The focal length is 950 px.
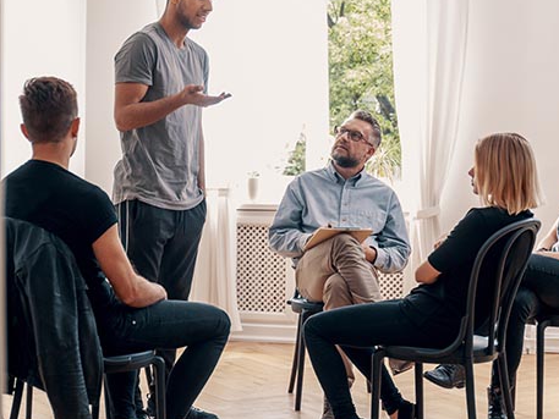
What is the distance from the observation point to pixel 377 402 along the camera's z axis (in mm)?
2767

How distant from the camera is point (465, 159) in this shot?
17.5 ft

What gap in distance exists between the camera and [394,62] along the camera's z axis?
5394 mm

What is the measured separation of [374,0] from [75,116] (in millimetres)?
3472

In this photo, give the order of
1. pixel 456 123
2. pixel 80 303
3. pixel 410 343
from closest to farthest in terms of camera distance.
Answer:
pixel 80 303 < pixel 410 343 < pixel 456 123

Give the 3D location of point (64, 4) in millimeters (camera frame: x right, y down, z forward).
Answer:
(-1241, -1185, 5500)

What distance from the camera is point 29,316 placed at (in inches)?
91.3

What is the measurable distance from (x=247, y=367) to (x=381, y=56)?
2088mm

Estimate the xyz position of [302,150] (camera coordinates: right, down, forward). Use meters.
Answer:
(0.14, -0.35, 5.74)

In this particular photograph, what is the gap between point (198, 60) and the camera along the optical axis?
3.53m

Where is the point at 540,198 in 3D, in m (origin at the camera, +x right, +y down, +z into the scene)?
(0.78, -0.03, 2.86)

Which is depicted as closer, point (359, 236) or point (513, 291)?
point (513, 291)

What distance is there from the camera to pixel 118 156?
5.71 meters

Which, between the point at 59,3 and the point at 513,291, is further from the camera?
the point at 59,3

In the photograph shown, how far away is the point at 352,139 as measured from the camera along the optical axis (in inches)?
148

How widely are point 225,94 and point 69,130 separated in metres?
0.78

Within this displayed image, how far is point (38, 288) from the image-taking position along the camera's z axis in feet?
7.45

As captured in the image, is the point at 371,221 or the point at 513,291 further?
the point at 371,221

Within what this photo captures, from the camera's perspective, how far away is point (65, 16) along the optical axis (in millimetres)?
5515

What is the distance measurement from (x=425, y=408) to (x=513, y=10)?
2.49 meters

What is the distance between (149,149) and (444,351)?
4.12 feet

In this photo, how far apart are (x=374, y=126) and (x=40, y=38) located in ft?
7.49

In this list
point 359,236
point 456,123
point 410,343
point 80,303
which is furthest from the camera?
point 456,123
